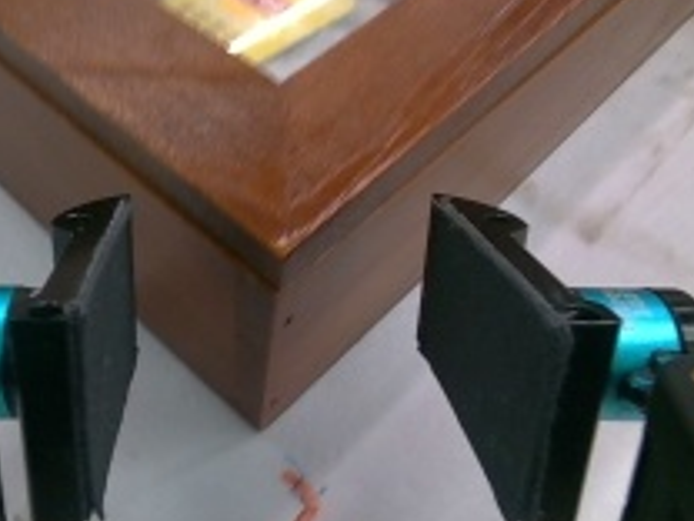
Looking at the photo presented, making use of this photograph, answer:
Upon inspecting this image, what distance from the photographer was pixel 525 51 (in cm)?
12.4

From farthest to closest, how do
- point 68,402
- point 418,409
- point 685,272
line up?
point 685,272
point 418,409
point 68,402

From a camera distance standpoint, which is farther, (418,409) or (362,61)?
(418,409)

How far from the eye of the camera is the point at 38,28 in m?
0.111

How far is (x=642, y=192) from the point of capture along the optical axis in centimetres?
19.0

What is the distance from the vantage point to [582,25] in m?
0.141

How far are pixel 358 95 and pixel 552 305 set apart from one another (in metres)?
0.047

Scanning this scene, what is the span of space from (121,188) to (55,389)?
4.7 cm

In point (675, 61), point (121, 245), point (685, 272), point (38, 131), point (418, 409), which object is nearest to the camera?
point (121, 245)

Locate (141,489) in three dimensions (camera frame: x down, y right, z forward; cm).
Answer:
(4.3, -3.8, 13.1)

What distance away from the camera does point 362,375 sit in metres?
0.151

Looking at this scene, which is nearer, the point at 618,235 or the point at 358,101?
the point at 358,101

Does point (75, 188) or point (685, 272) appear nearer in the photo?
point (75, 188)

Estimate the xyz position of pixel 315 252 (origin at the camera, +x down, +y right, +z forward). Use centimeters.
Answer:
(-0.1, -0.5, 10.1)

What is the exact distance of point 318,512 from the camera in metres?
0.134

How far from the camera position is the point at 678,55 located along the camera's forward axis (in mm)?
223

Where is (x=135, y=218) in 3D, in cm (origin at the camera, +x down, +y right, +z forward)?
(-0.7, -3.4, 11.3)

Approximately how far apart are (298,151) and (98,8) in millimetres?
45

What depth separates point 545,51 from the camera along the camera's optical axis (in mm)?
132

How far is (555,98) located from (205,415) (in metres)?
0.096

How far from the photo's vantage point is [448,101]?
114 mm

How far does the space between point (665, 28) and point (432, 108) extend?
0.125 metres

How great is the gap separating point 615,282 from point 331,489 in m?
0.081
